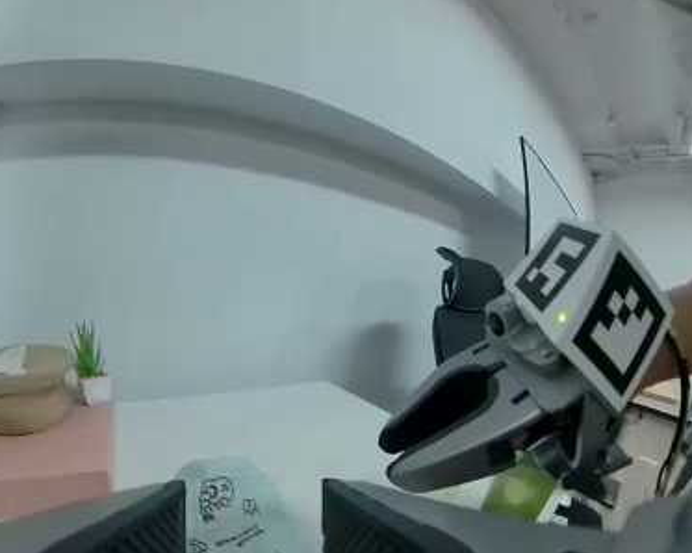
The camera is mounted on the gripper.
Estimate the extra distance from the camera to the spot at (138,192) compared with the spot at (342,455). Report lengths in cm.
roughly 14.1 cm

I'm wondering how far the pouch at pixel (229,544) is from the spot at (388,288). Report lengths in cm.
roughly 89.1 cm

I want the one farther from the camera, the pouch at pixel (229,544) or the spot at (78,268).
the spot at (78,268)

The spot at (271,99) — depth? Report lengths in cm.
roughly 63.3 cm

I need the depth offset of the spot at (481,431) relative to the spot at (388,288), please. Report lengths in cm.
roughly -85.2 cm

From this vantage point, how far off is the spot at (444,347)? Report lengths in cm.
roughly 61.2 cm

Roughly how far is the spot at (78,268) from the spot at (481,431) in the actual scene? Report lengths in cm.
roughly 71.0 cm

